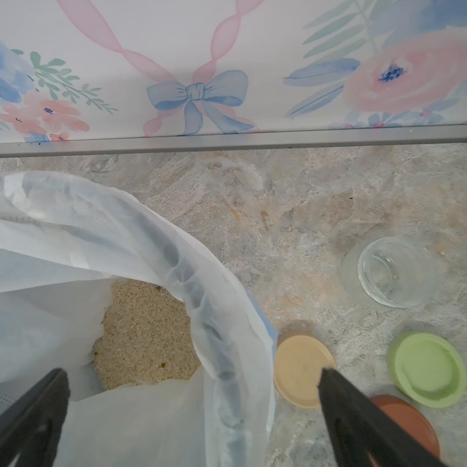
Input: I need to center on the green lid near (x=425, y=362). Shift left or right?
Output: right
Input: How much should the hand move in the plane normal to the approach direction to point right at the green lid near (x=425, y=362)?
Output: right by 28.6 cm; down by 19.5 cm
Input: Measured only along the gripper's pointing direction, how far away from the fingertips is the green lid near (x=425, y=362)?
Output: ~16.7 cm
